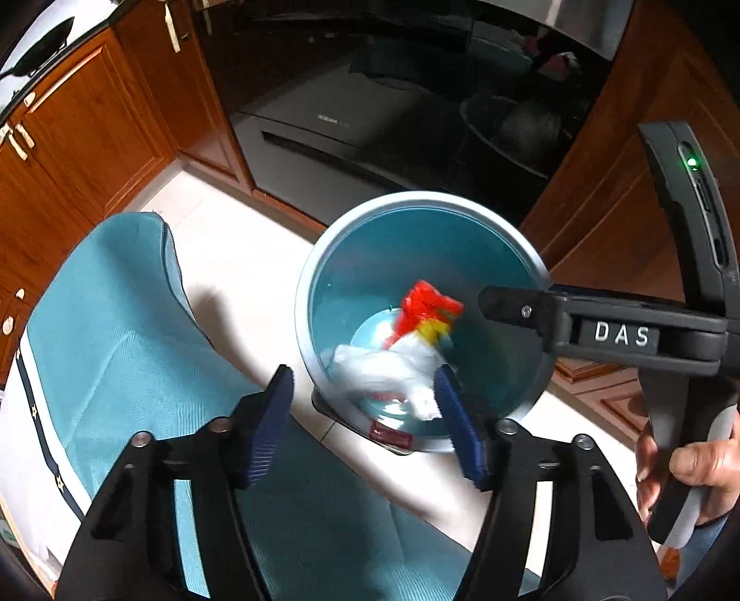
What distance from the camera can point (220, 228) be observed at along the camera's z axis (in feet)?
2.536

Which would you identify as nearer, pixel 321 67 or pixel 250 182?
pixel 321 67

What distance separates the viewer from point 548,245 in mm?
285

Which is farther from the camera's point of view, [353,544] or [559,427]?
[559,427]

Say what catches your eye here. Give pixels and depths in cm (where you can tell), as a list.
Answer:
- red wrapper (426, 308)
- dark glass-fronted appliance (370, 93)
- teal bin (419, 204): 26.0 cm
- white paper towel (384, 370)
- teal mat (116, 361)

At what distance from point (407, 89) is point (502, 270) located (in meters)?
0.221

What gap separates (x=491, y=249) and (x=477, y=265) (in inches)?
1.36

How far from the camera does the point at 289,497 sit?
0.415ft

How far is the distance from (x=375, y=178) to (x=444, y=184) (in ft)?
0.377

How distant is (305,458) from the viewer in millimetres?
168

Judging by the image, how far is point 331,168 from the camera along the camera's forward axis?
17.21 inches

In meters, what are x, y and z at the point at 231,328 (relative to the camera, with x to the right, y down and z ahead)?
(-0.326, 0.070, 0.654)

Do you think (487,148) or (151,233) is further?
(151,233)

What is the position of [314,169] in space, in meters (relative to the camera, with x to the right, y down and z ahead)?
(-0.085, -0.234, 0.466)

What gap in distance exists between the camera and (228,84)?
366mm

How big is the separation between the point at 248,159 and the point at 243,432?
0.664 m

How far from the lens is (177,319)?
21.8 centimetres

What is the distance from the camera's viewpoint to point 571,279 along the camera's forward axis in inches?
11.68
